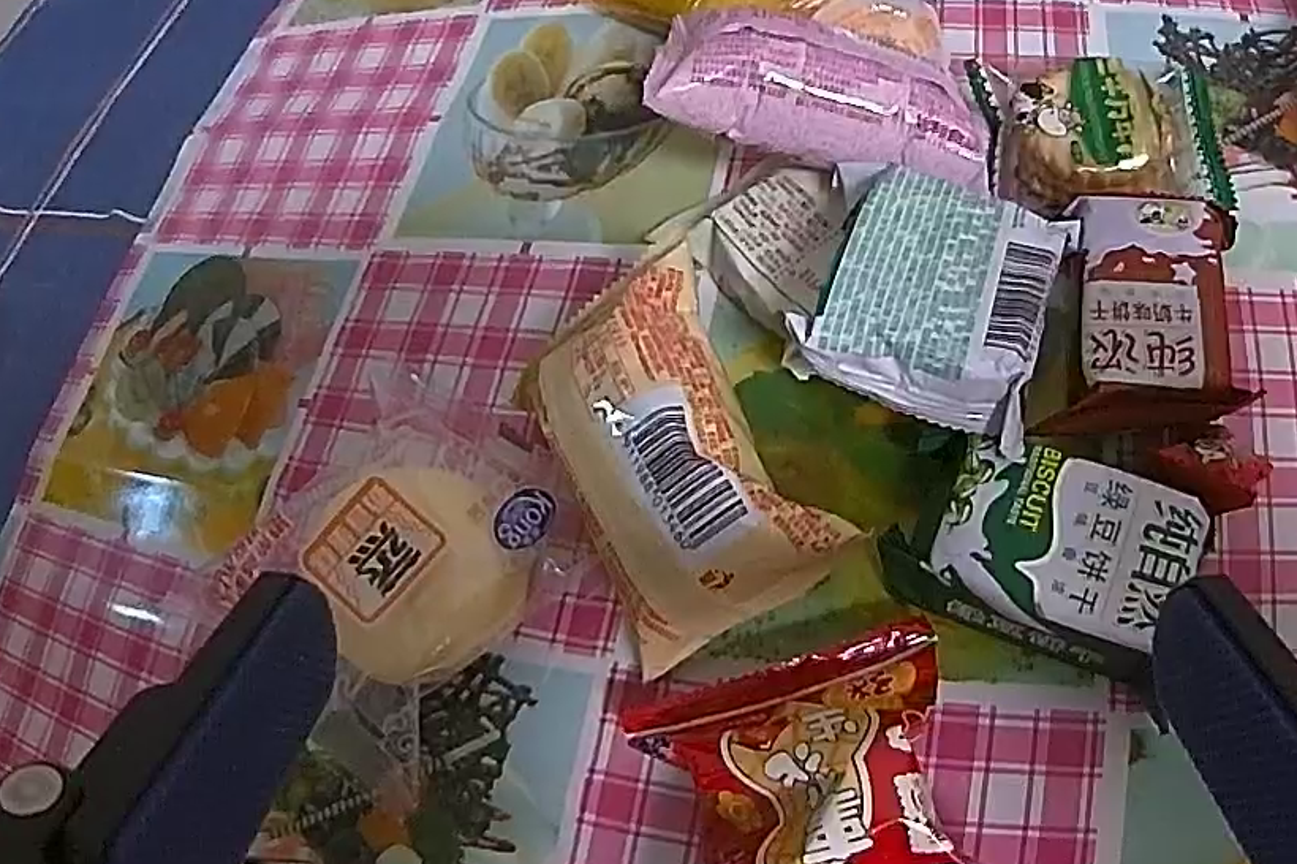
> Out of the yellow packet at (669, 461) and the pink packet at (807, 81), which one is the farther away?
The pink packet.
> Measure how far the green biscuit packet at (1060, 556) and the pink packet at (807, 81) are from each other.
142 mm.
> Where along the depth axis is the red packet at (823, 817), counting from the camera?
161 mm.
